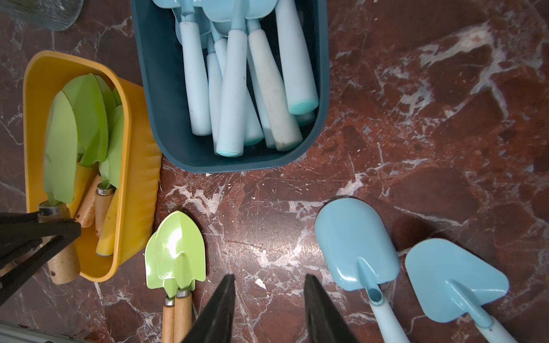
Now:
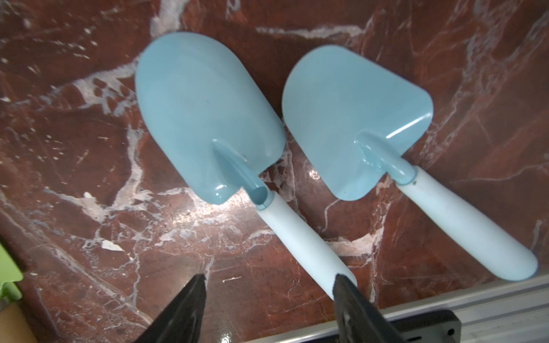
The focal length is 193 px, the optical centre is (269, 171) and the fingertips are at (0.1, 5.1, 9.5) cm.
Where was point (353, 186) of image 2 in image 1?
[440, 313]
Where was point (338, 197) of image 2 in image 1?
[425, 314]
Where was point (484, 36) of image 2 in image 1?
out of view
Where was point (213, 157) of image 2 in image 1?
[356, 265]
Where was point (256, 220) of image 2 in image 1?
[359, 305]
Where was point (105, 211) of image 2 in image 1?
[269, 263]
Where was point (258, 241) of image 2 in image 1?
[355, 320]
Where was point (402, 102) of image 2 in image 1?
[484, 275]
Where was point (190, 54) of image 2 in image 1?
[355, 210]
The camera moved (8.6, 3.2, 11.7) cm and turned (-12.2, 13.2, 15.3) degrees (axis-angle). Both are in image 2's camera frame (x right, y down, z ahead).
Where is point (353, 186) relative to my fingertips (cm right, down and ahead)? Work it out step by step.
Same point in image 1: (440, 313)
Lens distortion: small
Corrected for the turn = (440, 313) rotated by (12.2, -13.2, -15.3) degrees = (381, 210)
Disparity in x = 381 - 353 = 28 px
Pixels from centre = 381 - 269 = 112 px
Depth = (focal length * move right - pixels from centre * move ahead) / disparity = (193 * 8.6 - 112 * 11.7) / 28 = (1659.8 - 1310.4) / 28 = 349.4 / 28 = 12.5 cm
Right of the camera = (x - centre x) * depth / focal length = (353 - 269) * 12.5 / 193 = 5.4 cm
Down from the camera = (y - centre y) * depth / focal length = (186 - 171) * 12.5 / 193 = 1.0 cm
Offset = (right, down, depth) - fingertips = (5.4, 1.0, 12.5) - (0.1, 5.1, 9.5) = (5.3, -4.1, 3.0) cm
Is that point where the fingertips would close? no
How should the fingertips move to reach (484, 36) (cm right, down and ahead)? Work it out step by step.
Same point in image 1: out of view, so can't triangulate
Depth: about 10.7 cm
Right of the camera: about 12.0 cm
Down from the camera: about -7.1 cm
Offset = (right, down, depth) - fingertips = (12.0, -7.1, 10.7) - (0.1, 5.1, 9.5) = (11.9, -12.2, 1.2) cm
Is that point where the fingertips would close? no
